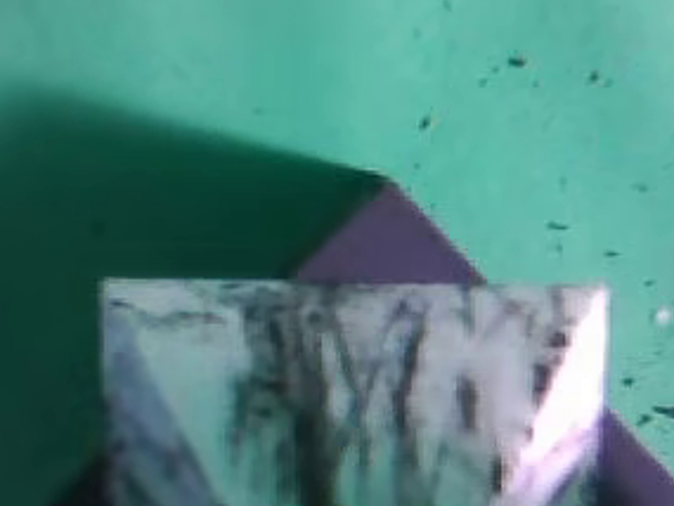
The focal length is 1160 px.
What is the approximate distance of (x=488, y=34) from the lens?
0.21 metres

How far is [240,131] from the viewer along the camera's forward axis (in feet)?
0.70

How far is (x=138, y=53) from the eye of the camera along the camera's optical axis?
8.40 inches

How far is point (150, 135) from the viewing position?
0.21 meters

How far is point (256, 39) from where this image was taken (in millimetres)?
212

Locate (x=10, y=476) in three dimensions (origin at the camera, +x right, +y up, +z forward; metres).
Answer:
(-0.060, -0.041, 0.216)

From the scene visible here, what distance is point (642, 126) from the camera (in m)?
0.21

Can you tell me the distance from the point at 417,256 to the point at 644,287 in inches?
2.68

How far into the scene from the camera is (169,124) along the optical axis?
0.699ft

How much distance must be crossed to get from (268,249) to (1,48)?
0.06 metres

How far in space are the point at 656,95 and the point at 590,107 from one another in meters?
0.01

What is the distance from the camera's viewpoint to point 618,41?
209 mm

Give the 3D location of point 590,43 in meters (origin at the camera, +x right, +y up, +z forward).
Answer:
(0.046, 0.038, 0.209)

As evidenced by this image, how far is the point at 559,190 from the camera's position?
21.1 centimetres

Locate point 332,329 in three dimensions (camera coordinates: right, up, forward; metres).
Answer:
(-0.001, -0.009, 0.141)
